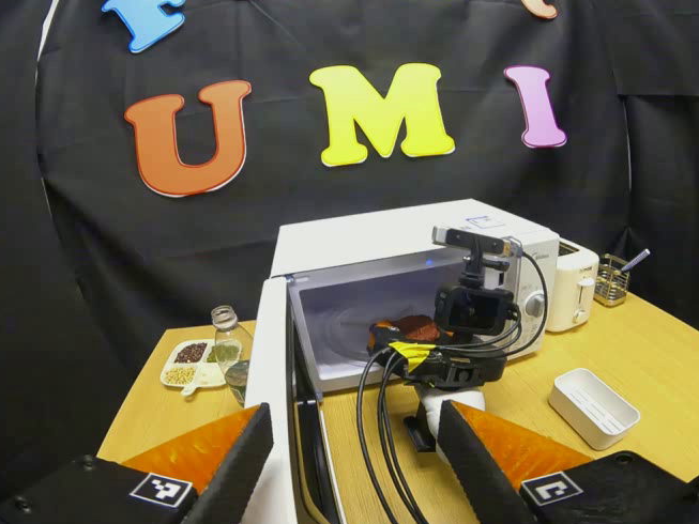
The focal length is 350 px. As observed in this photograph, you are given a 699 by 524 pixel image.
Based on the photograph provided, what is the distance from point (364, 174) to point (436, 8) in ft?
1.996

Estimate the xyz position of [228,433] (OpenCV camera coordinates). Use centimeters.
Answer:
(-5.1, 8.0, 11.9)

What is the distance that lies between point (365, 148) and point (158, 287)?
0.626m

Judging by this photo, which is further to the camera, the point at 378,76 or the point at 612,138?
the point at 612,138

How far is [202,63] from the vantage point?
62.7 centimetres

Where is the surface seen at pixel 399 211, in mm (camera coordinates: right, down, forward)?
(96, -110, 641)

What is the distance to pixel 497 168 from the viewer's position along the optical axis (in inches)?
32.72

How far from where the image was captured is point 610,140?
825mm

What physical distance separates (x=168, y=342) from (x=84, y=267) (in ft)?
1.026

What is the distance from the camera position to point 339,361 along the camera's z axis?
1.722 feet

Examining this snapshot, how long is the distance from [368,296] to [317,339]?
0.450 feet

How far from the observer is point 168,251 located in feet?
2.357

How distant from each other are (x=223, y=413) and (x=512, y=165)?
94.0 cm

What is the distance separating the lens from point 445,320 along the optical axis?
0.307 m

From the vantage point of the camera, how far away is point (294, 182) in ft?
2.486

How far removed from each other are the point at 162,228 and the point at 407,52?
775 mm

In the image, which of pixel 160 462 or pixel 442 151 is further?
pixel 442 151

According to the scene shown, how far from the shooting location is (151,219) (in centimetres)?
69.0

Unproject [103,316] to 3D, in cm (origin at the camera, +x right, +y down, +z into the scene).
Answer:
(-63.4, 15.5, 70.4)

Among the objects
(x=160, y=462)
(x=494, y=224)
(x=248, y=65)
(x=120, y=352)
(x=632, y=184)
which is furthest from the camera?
(x=632, y=184)

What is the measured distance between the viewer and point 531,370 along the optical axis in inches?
18.51

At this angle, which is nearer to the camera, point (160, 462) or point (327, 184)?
point (160, 462)

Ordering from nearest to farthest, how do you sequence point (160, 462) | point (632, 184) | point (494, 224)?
point (160, 462), point (494, 224), point (632, 184)
